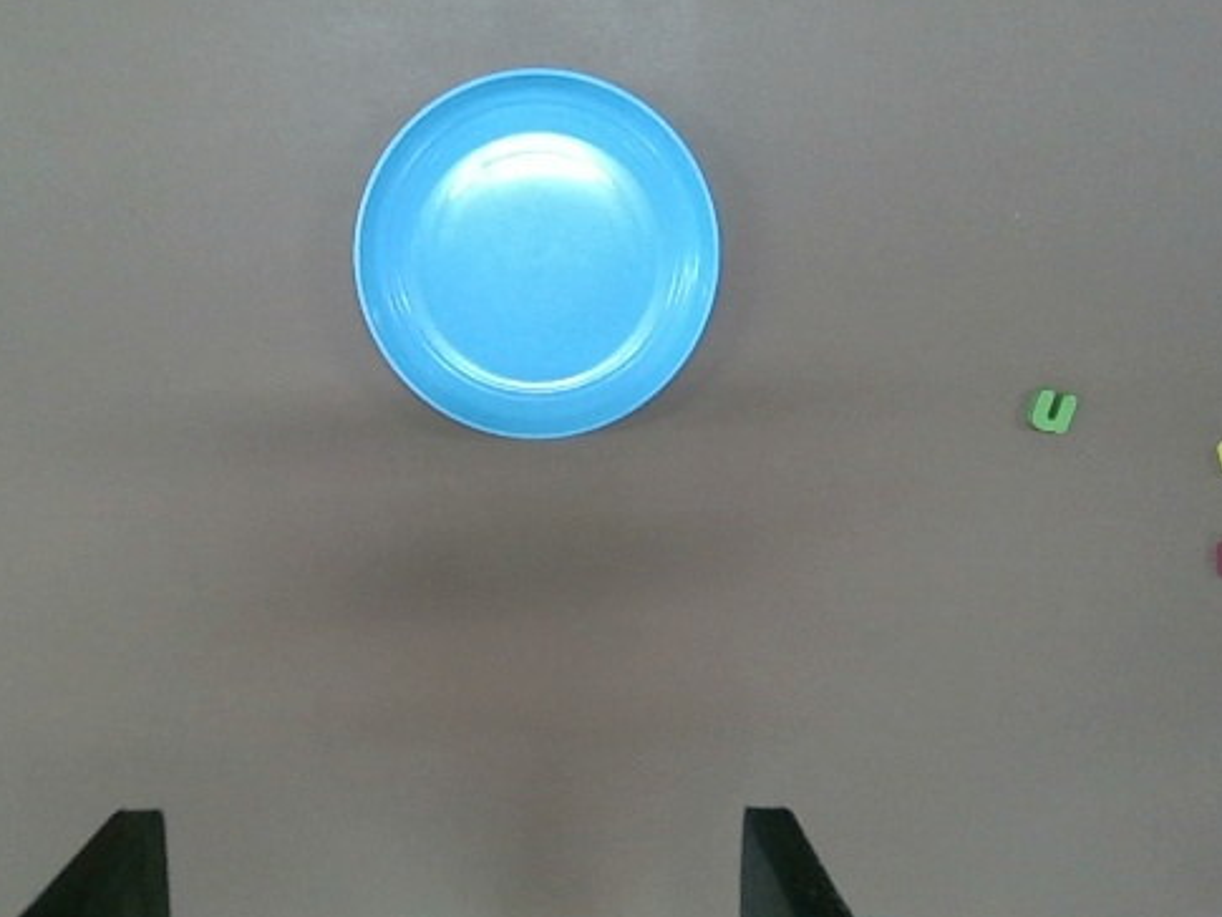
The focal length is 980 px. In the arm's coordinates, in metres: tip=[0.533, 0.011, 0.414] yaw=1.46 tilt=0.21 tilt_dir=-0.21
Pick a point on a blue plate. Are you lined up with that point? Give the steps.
Blue plate: at (537, 230)
Spot straight below the gripper: (514, 360)
Offset right in the picture ≈ 0.015 m
Offset up in the picture ≈ 0.071 m
Picture right, in the arm's axes = (cos(yaw), sin(yaw)) = (cos(1.46), sin(1.46)) = (0.111, 0.994)
Picture up, in the arm's axes = (-sin(yaw), cos(yaw)) = (-0.994, 0.111)
Move = offset right · picture right + offset up · picture up = 0.015 · (0.111, 0.994) + 0.071 · (-0.994, 0.111) = (-0.069, 0.023) m
Target = tip + move = (0.533, 0.011) + (-0.069, 0.023) = (0.464, 0.034) m
Length of the move = √((-0.069)² + 0.023²) = 0.073 m
Lined up (within 0.02 m)? 0.073 ≥ 0.02, so no
